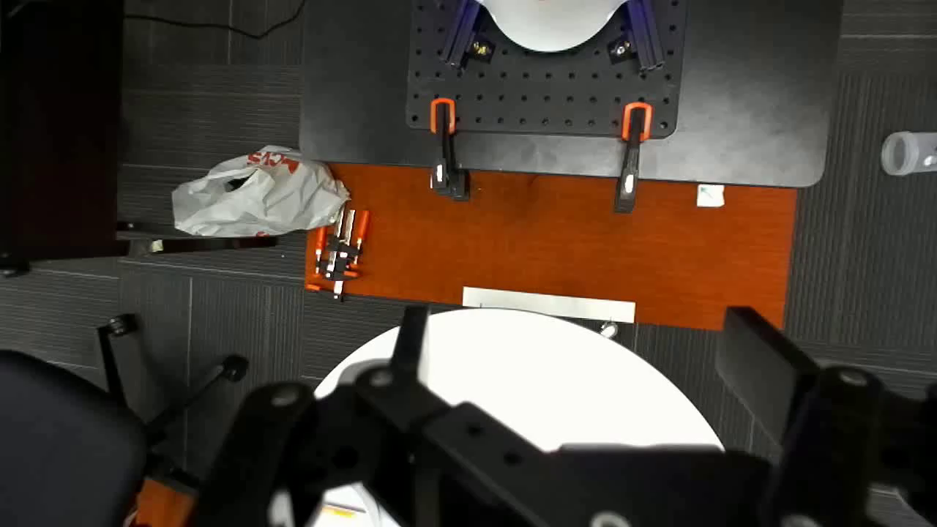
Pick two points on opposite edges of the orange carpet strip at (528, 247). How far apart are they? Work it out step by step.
Real size: about 111.1 cm
Edges: (365, 238), (790, 262)
Size in pixels = sqrt((790 - 365)^2 + (262 - 238)^2) = 426 px
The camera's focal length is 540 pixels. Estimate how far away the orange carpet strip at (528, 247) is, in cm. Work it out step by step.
Depth = focal length * real size / size in pixels = 540 * 111.1 / 426 = 140.8 cm
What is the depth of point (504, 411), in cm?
66.3
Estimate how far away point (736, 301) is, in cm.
134.8
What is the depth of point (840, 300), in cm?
130.7
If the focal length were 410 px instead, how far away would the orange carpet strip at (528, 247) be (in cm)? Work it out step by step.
Depth = focal length * real size / size in pixels = 410 * 111.1 / 426 = 106.9 cm
